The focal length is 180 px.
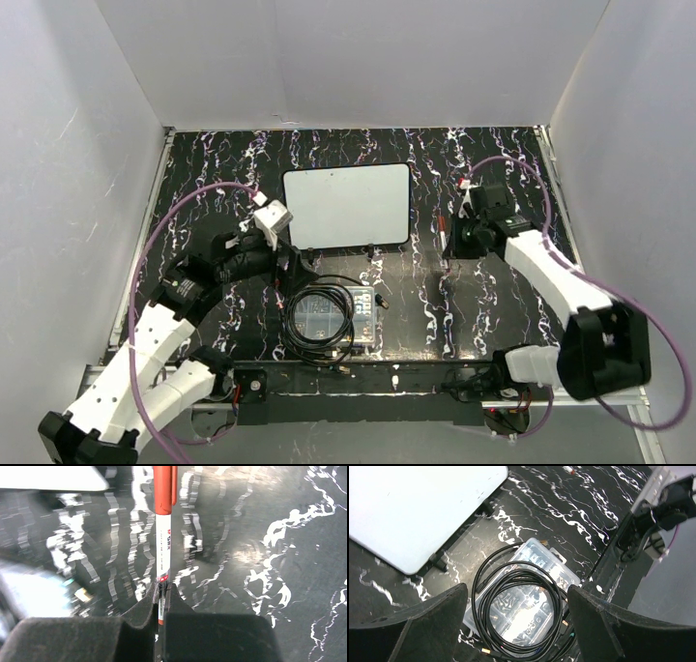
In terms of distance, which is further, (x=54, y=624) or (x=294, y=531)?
(x=294, y=531)

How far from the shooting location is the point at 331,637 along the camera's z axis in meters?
0.207

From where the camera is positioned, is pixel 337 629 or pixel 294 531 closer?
pixel 294 531

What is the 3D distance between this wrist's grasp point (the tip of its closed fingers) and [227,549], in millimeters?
91

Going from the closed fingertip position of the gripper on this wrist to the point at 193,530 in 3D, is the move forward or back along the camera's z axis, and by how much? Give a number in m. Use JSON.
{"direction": "forward", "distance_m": 0.051}

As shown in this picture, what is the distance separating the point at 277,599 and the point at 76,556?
0.891ft

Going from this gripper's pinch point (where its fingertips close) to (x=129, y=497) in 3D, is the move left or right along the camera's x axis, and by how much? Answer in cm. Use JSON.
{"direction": "left", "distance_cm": 4.3}

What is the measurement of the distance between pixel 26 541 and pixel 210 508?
0.278m

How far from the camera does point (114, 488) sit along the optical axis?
205mm

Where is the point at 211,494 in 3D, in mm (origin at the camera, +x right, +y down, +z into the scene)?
(38, -74, 182)

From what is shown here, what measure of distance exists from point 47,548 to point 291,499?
0.319 m

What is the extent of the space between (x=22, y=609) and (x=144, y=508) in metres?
0.236

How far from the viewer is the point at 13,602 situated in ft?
0.822

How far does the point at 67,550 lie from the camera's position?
25.6 centimetres

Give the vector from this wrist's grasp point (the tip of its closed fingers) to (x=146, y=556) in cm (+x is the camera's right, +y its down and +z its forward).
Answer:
(-2.7, -3.0, 7.8)

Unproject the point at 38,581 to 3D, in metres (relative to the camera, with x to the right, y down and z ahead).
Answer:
(-0.187, 0.023, 0.242)

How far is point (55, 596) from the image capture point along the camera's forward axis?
0.250m

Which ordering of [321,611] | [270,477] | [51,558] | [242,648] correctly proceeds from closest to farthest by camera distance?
[242,648] < [270,477] < [321,611] < [51,558]

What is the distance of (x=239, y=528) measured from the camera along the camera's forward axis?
188mm

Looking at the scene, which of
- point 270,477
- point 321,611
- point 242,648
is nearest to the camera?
point 242,648

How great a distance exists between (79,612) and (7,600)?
0.309 ft

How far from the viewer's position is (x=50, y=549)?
263 millimetres

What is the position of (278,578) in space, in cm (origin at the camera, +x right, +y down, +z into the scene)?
(11.7, 1.5, 19.7)

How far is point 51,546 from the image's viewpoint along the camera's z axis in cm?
26.0

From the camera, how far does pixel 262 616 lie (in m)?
0.218

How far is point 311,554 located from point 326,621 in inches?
3.40

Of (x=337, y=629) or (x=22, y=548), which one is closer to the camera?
(x=337, y=629)
